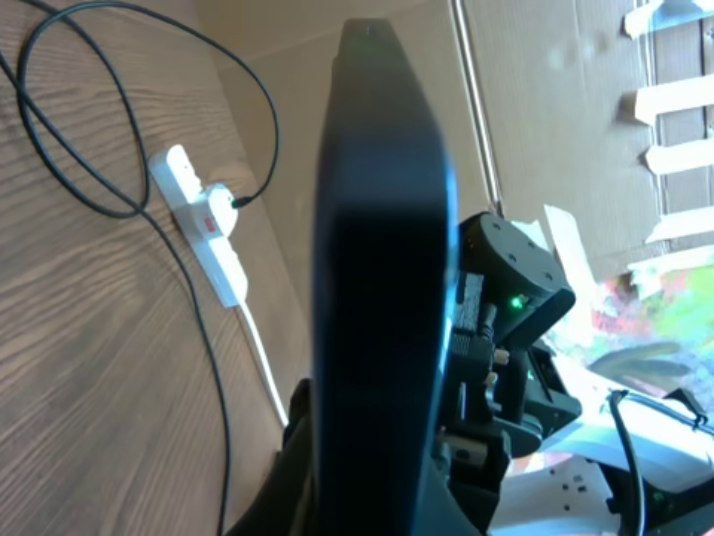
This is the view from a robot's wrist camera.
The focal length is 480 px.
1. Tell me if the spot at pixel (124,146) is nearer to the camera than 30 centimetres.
no
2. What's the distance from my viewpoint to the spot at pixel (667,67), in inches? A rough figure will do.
about 35 inches
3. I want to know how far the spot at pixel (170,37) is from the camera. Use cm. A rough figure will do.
about 67 centimetres
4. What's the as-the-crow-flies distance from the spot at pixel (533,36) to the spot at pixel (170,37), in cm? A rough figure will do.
about 61 centimetres
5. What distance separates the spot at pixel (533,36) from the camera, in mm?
about 858 millimetres
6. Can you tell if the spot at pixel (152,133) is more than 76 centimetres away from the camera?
no
